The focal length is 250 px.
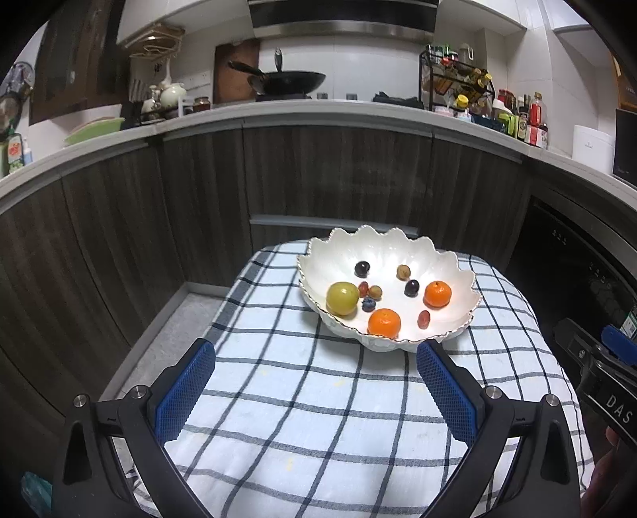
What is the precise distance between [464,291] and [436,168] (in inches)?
18.98

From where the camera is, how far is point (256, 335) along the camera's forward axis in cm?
32.2

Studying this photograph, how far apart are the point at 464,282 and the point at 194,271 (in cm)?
104.1

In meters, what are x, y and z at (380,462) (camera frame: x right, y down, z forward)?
(0.063, 0.186, 0.181)

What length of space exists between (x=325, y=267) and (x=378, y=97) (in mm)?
724

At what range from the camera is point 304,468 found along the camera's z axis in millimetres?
178

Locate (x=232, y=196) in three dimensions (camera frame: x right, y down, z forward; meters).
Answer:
(-0.292, -0.267, 0.794)

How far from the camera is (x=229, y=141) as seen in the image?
26.86 inches

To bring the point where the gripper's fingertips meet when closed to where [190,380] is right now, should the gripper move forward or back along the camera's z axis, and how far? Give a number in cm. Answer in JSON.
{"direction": "back", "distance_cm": 5.3}

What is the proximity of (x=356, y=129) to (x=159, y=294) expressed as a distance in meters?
0.963

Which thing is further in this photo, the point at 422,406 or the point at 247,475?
the point at 422,406

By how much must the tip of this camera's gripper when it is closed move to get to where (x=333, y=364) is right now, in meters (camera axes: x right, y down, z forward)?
(0.022, 0.080, 0.159)

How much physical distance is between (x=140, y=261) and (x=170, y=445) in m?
0.783

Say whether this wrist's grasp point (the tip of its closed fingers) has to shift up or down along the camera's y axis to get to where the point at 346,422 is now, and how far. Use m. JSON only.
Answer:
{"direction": "down", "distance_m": 0.124}

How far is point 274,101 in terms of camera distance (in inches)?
22.96

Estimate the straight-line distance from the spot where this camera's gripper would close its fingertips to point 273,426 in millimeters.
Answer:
158

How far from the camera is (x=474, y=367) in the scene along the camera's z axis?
268 mm

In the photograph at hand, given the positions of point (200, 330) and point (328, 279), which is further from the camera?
point (200, 330)

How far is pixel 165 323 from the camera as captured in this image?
94.5cm

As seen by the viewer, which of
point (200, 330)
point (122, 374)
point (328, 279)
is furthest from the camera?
point (200, 330)

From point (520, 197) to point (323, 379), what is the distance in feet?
2.904

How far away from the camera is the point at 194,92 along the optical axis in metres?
1.003

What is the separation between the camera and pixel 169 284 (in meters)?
0.942

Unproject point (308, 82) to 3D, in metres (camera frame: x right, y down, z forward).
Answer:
(-0.030, -0.728, 0.732)

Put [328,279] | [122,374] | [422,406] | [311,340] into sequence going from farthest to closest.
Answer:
[122,374] > [328,279] > [311,340] > [422,406]

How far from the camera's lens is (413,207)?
2.380 ft
